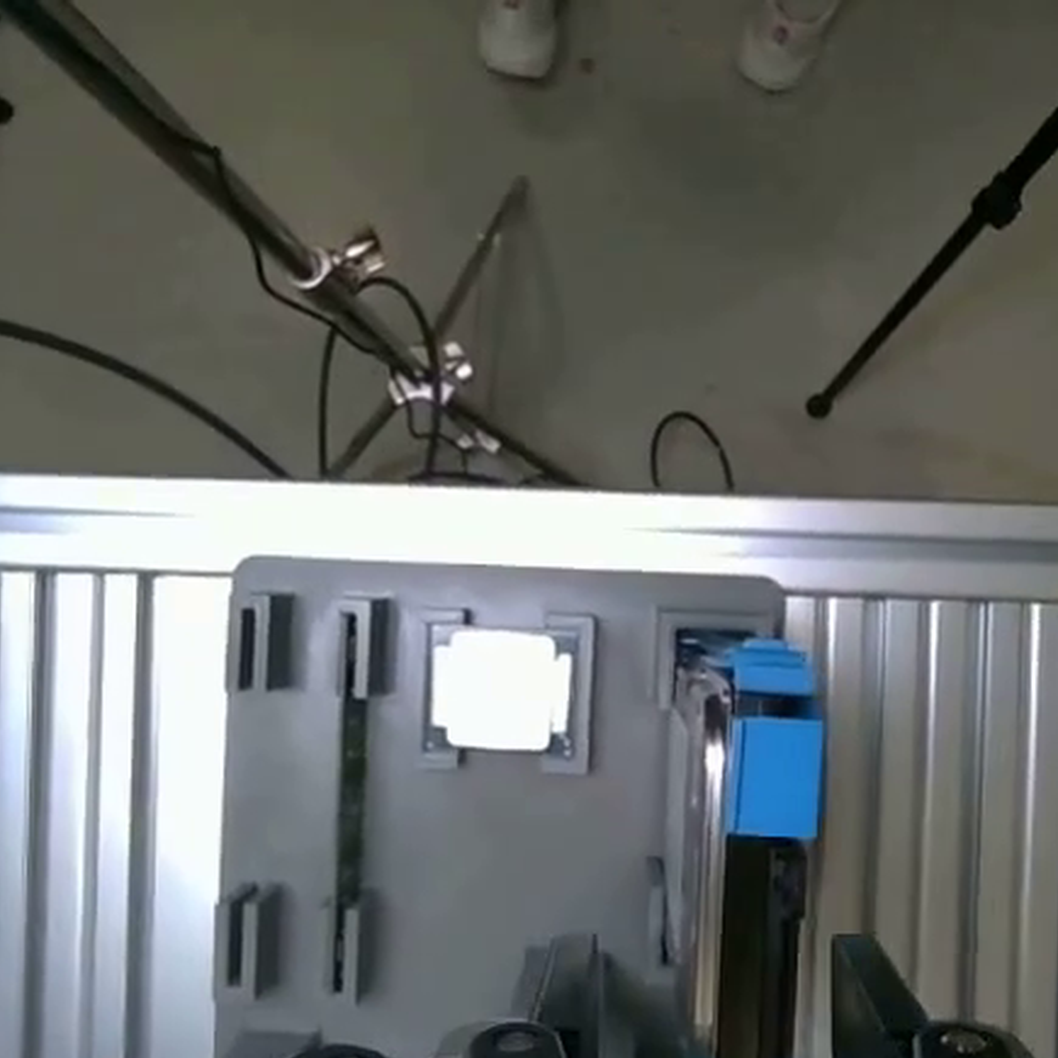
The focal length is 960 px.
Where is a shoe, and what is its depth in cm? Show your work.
Position in the image: (521, 42)
Opposite edges: (480, 40), (555, 40)
Apparent span = 555 - 480 = 75 px
Actual span: about 9.5 cm
Depth = focal length * actual span / apparent span = 960 * 9.5 / 75 = 121.6 cm
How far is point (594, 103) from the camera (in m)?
1.20
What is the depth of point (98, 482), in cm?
36.4
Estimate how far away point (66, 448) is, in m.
1.19
